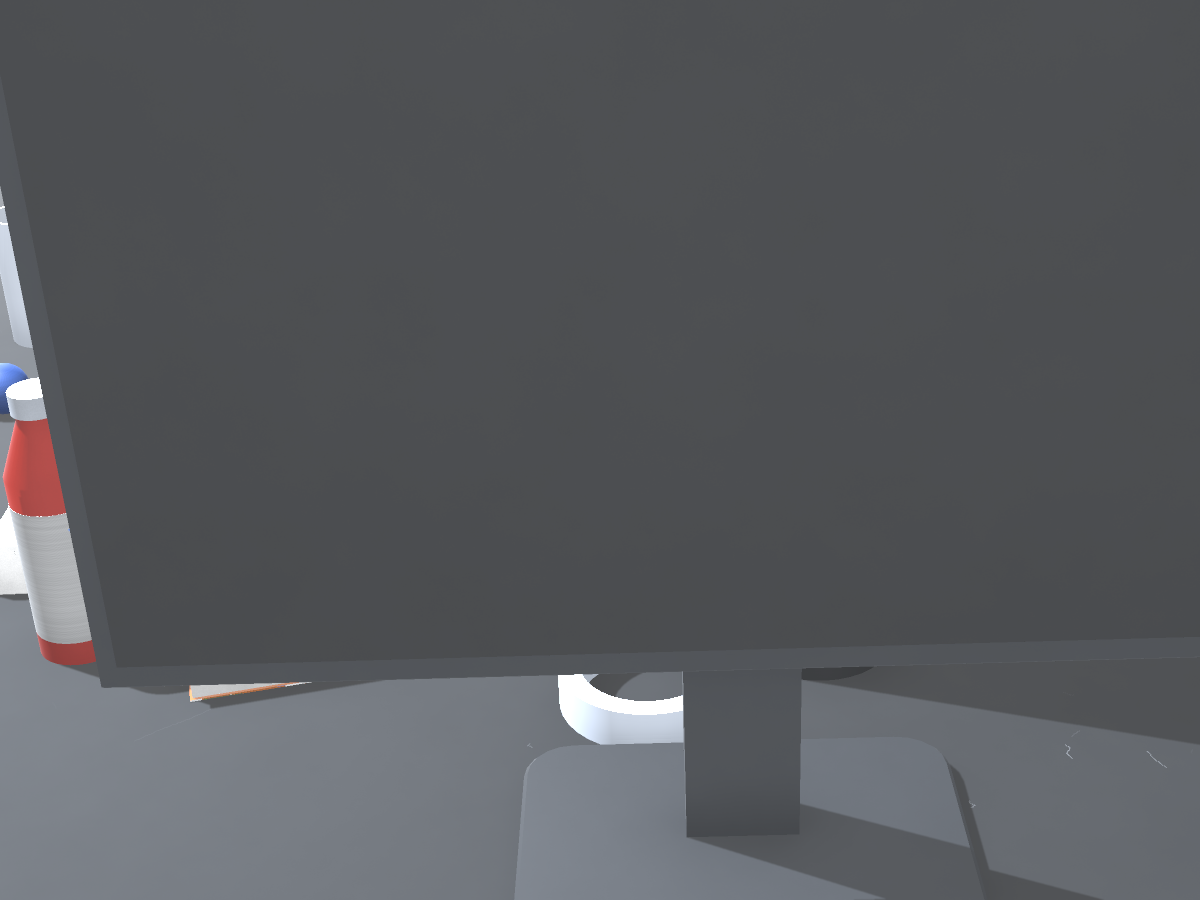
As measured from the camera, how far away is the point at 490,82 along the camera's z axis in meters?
0.675

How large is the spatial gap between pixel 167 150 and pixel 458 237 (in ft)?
0.391

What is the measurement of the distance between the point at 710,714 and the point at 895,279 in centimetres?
23.3

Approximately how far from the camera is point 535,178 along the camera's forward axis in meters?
0.692

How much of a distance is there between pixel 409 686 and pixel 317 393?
0.305 m

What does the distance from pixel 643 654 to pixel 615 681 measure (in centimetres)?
20.3

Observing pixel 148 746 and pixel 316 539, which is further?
pixel 148 746

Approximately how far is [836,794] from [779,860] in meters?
0.059

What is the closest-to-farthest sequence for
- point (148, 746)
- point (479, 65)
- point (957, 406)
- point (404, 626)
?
point (479, 65) → point (957, 406) → point (404, 626) → point (148, 746)

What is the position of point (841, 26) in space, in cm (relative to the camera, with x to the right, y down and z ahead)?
(9.2, -16.1, 66.4)

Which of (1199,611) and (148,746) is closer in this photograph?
(1199,611)

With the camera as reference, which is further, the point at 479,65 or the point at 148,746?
the point at 148,746

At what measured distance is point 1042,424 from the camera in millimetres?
738

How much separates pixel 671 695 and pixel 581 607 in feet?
0.697

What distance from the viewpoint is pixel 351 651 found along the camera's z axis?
2.601 ft

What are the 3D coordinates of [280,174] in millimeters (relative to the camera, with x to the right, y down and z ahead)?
(-127, -110, 692)

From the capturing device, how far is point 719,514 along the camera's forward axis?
75.9 cm

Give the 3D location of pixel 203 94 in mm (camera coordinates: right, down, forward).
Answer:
(-154, -138, 678)

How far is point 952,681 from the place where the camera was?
97.8cm

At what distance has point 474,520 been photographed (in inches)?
29.99

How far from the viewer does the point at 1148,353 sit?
0.723m

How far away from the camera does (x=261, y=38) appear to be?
668 millimetres

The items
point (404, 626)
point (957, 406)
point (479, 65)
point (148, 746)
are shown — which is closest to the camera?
point (479, 65)
